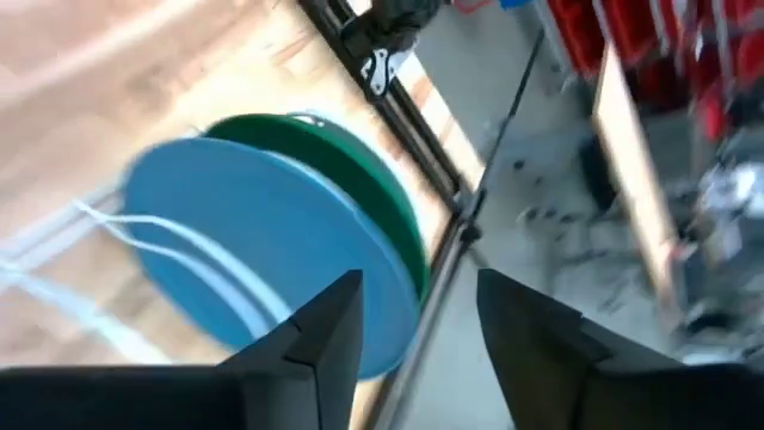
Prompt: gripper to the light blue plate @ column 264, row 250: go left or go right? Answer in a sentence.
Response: The light blue plate @ column 264, row 250 is positioned to the gripper's left.

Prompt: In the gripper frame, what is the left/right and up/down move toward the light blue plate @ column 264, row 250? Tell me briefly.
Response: You'd move 98 mm to the left and 66 mm down.

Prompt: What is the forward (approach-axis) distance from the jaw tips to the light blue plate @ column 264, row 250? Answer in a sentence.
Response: Only counting the approach direction, the light blue plate @ column 264, row 250 is forward of the fingertip plane by 158 mm.

